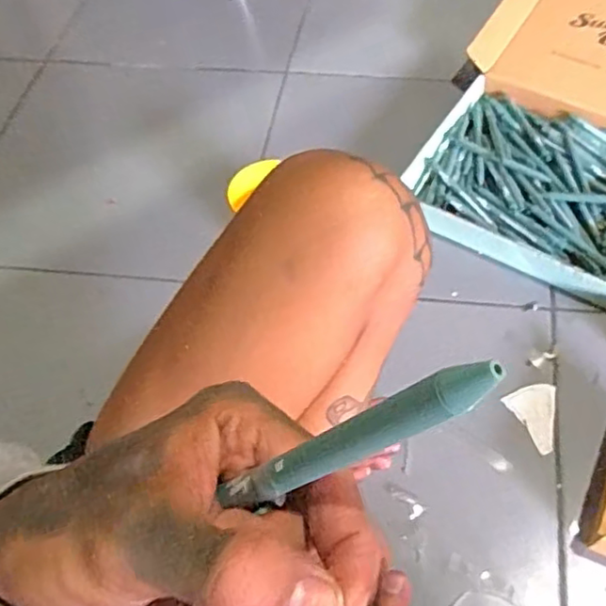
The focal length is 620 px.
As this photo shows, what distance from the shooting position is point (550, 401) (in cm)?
64.9

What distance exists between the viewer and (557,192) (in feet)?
2.458

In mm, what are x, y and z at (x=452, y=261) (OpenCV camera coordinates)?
(189, -52, 748)

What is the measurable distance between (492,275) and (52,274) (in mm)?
561

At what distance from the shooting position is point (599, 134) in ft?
2.556

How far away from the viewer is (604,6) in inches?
33.46

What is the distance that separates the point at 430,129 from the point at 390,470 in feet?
1.491

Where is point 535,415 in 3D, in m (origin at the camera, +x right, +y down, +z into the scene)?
(0.254, 0.121, 0.644)

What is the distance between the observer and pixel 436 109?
0.844 metres

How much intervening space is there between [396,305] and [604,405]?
404mm

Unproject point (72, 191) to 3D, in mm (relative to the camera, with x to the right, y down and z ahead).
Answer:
(-314, -159, 932)

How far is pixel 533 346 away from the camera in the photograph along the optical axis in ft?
2.261

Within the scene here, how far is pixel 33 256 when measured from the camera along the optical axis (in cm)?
87.7

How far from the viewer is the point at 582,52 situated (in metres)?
0.831

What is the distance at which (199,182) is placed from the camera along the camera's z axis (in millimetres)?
874
